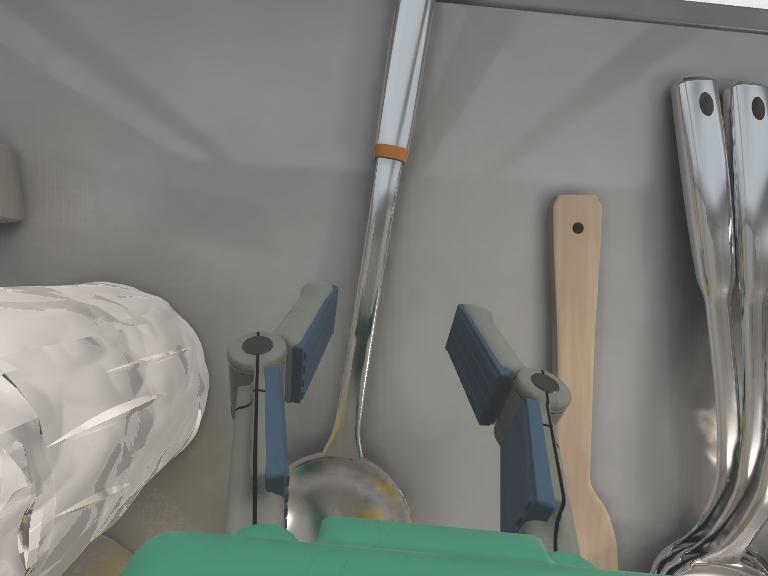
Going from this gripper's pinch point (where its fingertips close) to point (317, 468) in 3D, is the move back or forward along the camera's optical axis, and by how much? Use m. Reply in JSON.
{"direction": "forward", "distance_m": 0.068}

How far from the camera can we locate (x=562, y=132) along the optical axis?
20.0cm

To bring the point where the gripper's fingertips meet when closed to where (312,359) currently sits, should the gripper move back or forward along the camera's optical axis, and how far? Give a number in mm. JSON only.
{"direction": "back", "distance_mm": 21}

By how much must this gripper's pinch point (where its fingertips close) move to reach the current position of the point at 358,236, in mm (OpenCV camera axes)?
(-19, -48, 69)

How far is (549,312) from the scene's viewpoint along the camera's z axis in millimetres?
205

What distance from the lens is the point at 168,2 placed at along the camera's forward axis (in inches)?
7.15

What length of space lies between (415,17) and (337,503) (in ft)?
0.936

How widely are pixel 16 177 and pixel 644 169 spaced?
367 millimetres

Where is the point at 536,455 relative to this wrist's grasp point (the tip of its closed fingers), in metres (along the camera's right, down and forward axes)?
(0.029, 0.020, -0.055)

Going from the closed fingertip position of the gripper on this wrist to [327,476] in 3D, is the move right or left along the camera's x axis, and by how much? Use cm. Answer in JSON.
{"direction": "left", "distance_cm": 3.9}

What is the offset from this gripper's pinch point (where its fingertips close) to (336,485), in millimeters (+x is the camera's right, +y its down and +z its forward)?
(-33, 105, 75)

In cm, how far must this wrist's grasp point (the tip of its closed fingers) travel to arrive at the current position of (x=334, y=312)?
2.5

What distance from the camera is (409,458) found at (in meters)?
0.204

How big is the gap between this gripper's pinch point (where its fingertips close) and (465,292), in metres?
0.089

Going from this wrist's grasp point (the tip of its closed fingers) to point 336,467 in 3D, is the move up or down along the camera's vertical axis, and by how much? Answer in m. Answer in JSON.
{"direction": "down", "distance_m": 0.091}

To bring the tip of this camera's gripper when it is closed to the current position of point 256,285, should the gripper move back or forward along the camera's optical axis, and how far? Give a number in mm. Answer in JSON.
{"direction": "forward", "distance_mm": 67}

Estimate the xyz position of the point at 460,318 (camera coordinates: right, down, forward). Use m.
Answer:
(0.030, 0.012, 0.126)

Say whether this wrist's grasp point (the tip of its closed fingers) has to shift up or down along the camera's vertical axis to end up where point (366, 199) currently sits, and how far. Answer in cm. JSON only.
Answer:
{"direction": "up", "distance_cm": 7.0}

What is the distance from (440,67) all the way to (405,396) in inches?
7.84

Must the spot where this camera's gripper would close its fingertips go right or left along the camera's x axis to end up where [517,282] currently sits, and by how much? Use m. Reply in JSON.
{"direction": "right", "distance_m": 0.079}
